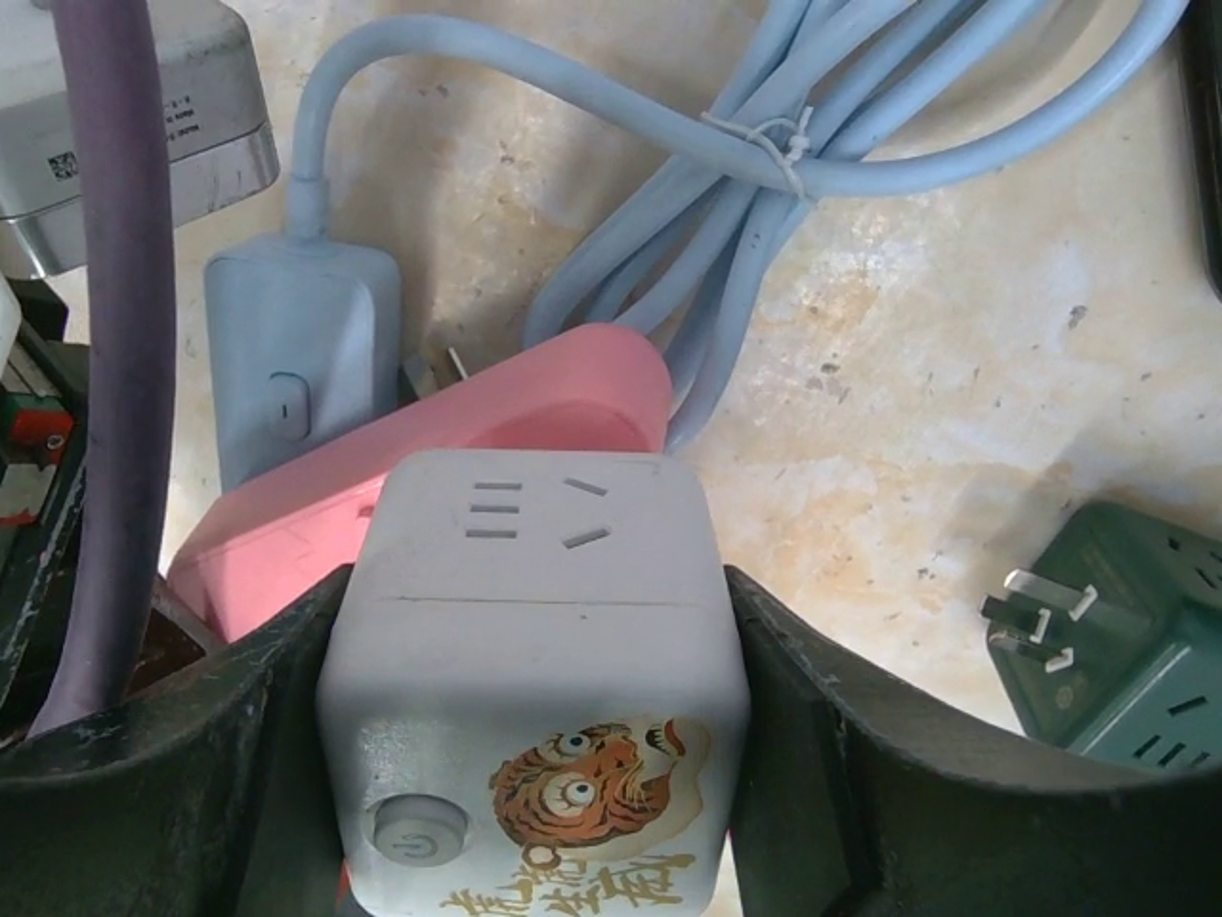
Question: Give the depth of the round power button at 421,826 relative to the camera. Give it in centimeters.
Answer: 11.2

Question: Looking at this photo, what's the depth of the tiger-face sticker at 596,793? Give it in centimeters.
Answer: 11.0

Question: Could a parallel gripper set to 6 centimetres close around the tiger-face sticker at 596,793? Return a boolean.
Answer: true

